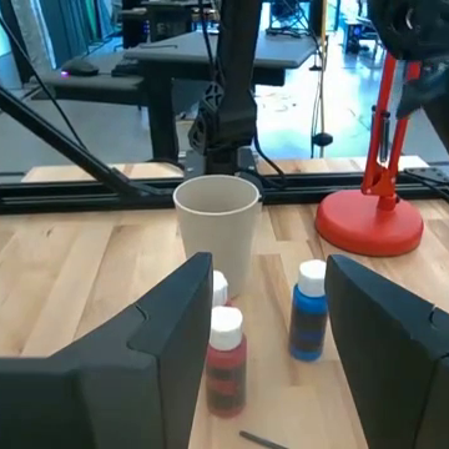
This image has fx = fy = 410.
**From the camera's point of view, which way should the gripper move to reach the blue-filled white-capped bottle seen at (308, 309), right or left?**
Right.

**As a shutter curtain closes across the frame starting from the right, which is hidden last, the white cap seen at (225, 317) or the blue-filled white-capped bottle seen at (308, 309)?**
The white cap.

